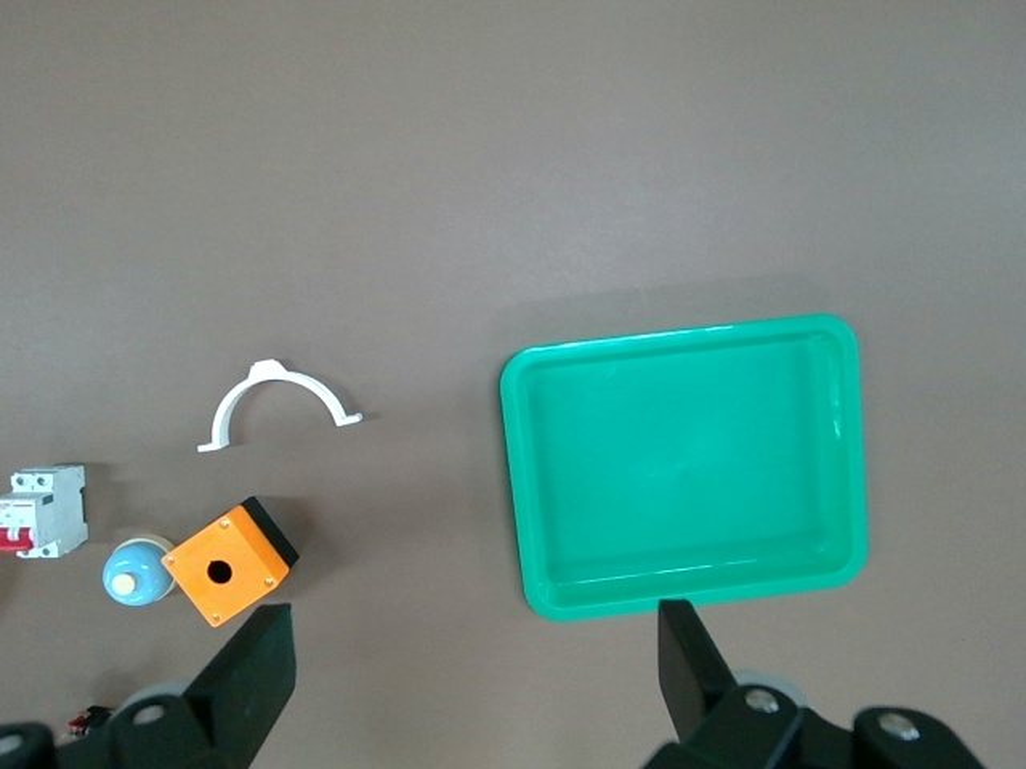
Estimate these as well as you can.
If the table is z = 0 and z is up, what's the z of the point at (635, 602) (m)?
0.024 m.
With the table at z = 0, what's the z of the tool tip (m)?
0.430 m.
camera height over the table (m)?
0.587 m.
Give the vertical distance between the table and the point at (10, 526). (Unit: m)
0.067 m.
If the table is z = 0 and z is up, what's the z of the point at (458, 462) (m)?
0.000 m.
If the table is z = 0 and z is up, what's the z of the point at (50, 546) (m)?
0.053 m.
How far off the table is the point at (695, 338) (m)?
0.018 m.
